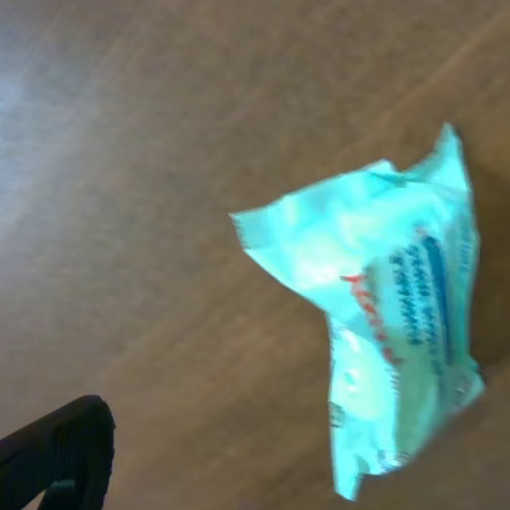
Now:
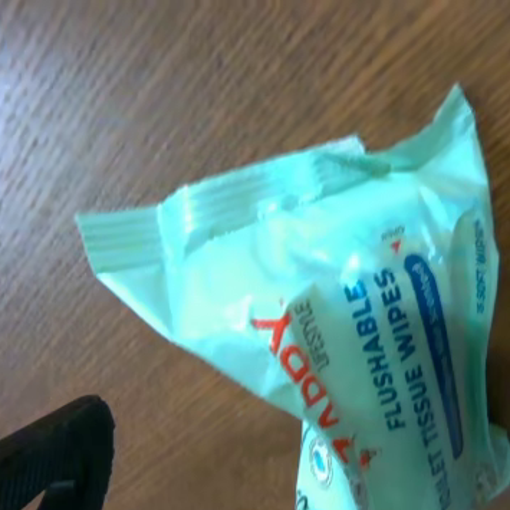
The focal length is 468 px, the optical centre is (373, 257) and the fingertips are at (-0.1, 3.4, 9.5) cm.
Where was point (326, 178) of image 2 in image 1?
[372, 188]
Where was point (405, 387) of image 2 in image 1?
[420, 317]
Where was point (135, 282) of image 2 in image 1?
[268, 254]
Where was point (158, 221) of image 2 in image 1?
[274, 216]
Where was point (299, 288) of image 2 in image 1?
[367, 256]
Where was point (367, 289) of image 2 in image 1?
[401, 256]
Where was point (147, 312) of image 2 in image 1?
[277, 273]
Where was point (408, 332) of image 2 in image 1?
[423, 283]
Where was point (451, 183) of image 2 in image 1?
[448, 190]
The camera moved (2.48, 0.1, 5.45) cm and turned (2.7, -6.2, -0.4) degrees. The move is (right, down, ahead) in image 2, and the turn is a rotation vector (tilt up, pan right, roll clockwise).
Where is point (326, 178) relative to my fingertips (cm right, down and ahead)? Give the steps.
In image 1: (372, 188)
Lens distortion: small
Corrected for the turn = (372, 188) rotated by (-2.7, 6.2, 0.4) degrees = (423, 210)
Shift in x = 423 − 326 = 97 px
Pixels from centre = 423 − 373 = 50 px
Depth = (focal length × move right − pixels from centre × move ahead) / shift = (468 × 2.48 − 50 × 5.45) / 97 = (1160.64 − 272.5) / 97 = 888.14 / 97 = 9.2 cm
Right of the camera = (x − centre x) × depth / focal length = (326 − 373) × 9.2 / 468 = -0.9 cm
Down from the camera = (y − centre y) × depth / focal length = (178 − 257) × 9.2 / 468 = -1.6 cm
From the fingertips = (right, down, depth) − fingertips = (-0.9, -1.6, 9.2) − (-0.1, 3.4, 9.5) = (-0.8, -5.0, -0.3) cm
Would the fingertips close on that exact spot? no
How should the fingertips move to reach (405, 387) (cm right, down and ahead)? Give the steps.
In image 1: (420, 317)
Lens distortion: small
Corrected for the turn = (420, 317) rotated by (-2.7, 6.2, 0.4) degrees = (472, 341)
Shift in x = 472 − 405 = 67 px
Pixels from centre = 472 − 373 = 99 px
Depth = (focal length × move right − pixels from centre × move ahead) / shift = (468 × 2.48 − 99 × 5.45) / 67 = (1160.64 − 539.55) / 67 = 621.09 / 67 = 9.3 cm
Right of the camera = (x − centre x) × depth / focal length = (405 − 373) × 9.3 / 468 = 0.6 cm
Down from the camera = (y − centre y) × depth / focal length = (387 − 257) × 9.3 / 468 = 2.6 cm
From the fingertips = (right, down, depth) − fingertips = (0.6, 2.6, 9.3) − (-0.1, 3.4, 9.5) = (0.7, -0.8, -0.2) cm
Would the fingertips close on that exact spot? yes
